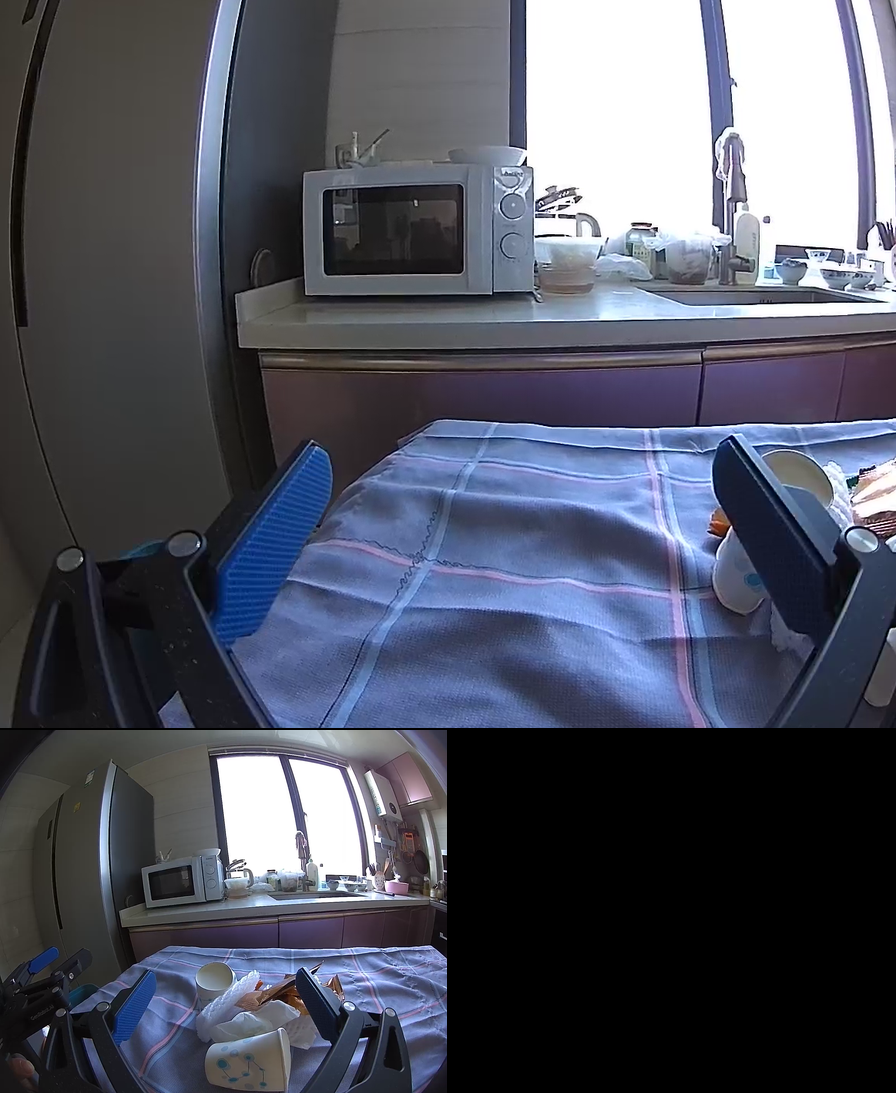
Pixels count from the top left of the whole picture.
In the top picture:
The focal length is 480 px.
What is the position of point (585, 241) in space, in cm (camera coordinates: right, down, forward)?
(29.5, -26.0, 96.4)

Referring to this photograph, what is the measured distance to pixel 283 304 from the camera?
2.856ft

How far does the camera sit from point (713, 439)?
1.408ft

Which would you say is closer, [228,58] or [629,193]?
[228,58]

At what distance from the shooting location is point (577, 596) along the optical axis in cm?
25.9

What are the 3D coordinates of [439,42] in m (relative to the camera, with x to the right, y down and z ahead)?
(-0.056, -0.874, 1.094)

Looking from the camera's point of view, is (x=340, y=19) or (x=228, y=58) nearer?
(x=228, y=58)

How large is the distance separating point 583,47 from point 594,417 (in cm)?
114.7

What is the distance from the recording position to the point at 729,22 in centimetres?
109.7

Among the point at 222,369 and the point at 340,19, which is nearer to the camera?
the point at 222,369

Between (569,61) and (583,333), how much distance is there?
99.5 centimetres

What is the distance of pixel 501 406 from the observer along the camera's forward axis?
72.7cm

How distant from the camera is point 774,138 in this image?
1200 mm

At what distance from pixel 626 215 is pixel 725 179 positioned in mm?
372

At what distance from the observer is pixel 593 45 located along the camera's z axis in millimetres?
1160

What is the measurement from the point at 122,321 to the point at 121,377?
9.3 cm

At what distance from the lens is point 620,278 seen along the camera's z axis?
117.5 cm
